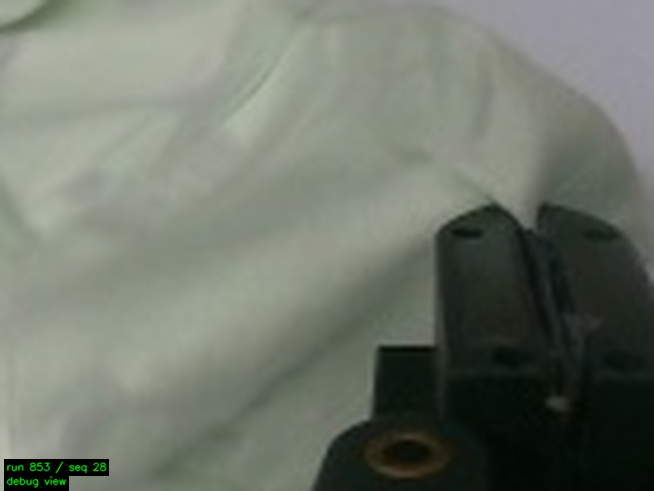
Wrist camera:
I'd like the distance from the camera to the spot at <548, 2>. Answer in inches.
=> 7.6 inches or so.
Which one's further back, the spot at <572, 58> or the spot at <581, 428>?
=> I'd go with the spot at <572, 58>.
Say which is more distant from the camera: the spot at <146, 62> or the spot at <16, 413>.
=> The spot at <146, 62> is farther.
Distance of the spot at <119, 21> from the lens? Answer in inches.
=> Estimated at 8.1 inches.
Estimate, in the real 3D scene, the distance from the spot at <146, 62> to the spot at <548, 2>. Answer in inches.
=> Estimated: 3.1 inches.
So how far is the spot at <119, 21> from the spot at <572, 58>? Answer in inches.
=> Looks like 3.5 inches.
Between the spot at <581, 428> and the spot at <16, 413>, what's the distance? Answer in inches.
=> 2.4 inches
